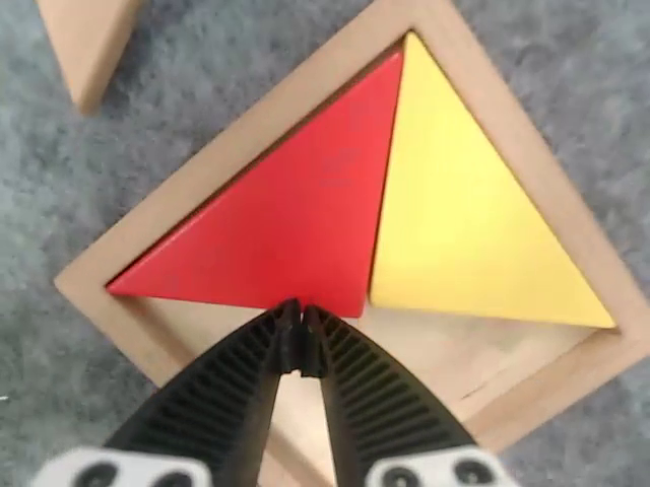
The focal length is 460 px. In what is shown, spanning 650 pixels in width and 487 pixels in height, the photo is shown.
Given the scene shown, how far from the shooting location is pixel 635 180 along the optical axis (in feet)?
0.42

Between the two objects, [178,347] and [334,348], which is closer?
[334,348]

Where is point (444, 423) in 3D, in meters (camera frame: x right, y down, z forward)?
(0.021, 0.034, 0.086)

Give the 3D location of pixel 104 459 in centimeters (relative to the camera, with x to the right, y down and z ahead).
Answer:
(-3.6, 3.3, 7.1)

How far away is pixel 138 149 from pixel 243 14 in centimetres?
4.4

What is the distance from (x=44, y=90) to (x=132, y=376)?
8.4 cm

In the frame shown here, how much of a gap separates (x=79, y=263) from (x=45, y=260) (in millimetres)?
16

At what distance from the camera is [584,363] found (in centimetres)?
13.3

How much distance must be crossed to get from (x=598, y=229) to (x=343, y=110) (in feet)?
0.24

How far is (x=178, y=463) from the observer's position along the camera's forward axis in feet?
0.24

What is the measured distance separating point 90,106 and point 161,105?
0.055 ft

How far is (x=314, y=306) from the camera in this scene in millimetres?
126

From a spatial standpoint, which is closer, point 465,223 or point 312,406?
point 465,223

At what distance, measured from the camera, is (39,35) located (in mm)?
115

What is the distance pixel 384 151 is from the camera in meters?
0.12

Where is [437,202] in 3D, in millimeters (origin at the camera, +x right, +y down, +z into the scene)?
(27, -11, 119)

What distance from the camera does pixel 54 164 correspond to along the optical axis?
123 millimetres

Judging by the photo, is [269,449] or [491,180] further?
[269,449]

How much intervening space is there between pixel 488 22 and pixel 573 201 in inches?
2.00

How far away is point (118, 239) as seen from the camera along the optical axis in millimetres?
120

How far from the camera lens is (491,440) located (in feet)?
0.46
